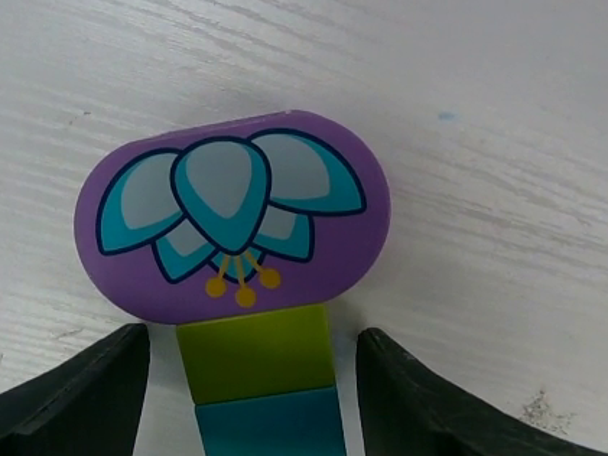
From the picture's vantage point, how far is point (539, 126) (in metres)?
0.140

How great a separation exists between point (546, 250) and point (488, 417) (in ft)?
0.238

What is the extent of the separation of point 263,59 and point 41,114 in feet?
0.180

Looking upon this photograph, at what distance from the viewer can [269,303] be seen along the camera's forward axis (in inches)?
4.49

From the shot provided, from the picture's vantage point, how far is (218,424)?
12.1 cm

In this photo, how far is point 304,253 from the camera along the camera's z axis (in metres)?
0.111

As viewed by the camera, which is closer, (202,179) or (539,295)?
(202,179)

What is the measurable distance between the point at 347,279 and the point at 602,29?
0.084 m

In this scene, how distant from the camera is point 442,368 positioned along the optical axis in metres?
0.152

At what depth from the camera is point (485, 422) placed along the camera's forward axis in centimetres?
8.4

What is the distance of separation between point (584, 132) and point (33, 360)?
6.00 inches

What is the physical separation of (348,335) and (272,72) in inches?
2.71

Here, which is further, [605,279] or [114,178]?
[605,279]

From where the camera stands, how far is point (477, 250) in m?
0.146

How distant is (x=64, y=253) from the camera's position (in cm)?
14.2

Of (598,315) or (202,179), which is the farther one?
(598,315)

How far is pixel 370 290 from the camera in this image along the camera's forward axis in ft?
0.482

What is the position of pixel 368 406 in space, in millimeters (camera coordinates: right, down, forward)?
(15, 41, 126)

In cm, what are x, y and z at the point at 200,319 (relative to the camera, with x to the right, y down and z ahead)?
(-2.1, 1.9, 11.5)

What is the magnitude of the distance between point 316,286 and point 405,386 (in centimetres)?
2.6

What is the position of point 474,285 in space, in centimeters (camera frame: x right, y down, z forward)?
(4.4, 1.5, 14.8)
